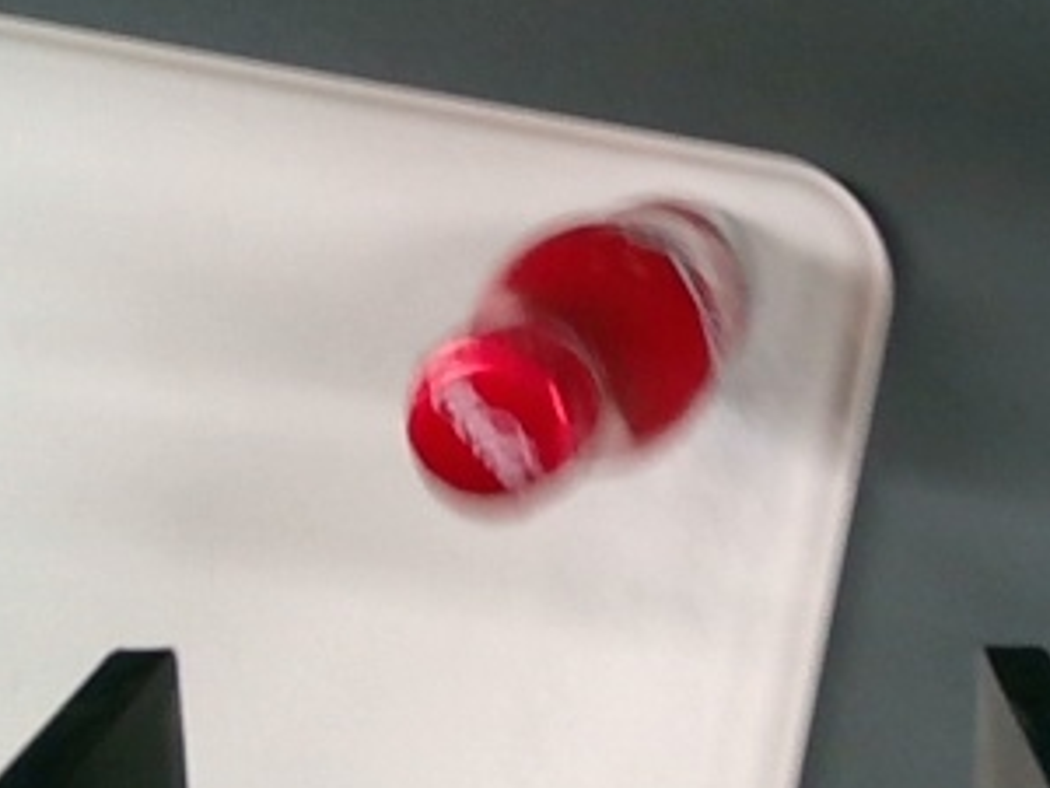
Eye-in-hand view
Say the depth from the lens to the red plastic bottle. approx. 30.3 centimeters
